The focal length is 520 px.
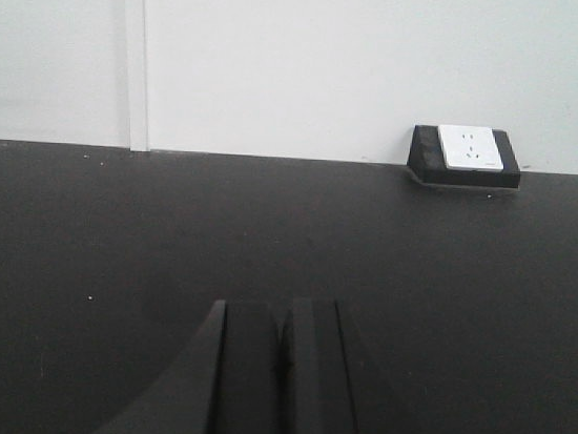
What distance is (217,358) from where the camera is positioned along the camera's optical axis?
3.70 inches

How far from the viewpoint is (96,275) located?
0.455 meters

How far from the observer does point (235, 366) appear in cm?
9.4

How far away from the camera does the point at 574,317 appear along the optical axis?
46.8cm

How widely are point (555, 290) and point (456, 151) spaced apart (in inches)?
12.18

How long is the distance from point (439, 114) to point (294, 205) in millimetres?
316

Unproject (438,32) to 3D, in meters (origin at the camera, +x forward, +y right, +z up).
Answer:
(0.754, 0.217, 0.268)

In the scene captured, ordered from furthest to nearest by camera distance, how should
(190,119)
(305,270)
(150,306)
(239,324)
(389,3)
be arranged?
(190,119), (389,3), (305,270), (150,306), (239,324)

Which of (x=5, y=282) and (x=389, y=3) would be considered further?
(x=389, y=3)

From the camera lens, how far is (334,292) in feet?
1.529

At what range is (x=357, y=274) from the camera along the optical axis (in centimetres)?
50.0

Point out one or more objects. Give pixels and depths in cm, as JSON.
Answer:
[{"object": "back wall", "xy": [377, 59], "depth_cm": 76.3}]

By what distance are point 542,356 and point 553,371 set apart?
0.056ft

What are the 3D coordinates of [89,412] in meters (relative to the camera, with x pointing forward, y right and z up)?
(0.318, -0.120, -0.118)

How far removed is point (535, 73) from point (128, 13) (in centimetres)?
60.1

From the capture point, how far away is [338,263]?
51.7 centimetres

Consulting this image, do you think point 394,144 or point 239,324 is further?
point 394,144

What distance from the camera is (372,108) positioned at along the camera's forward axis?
0.795 meters
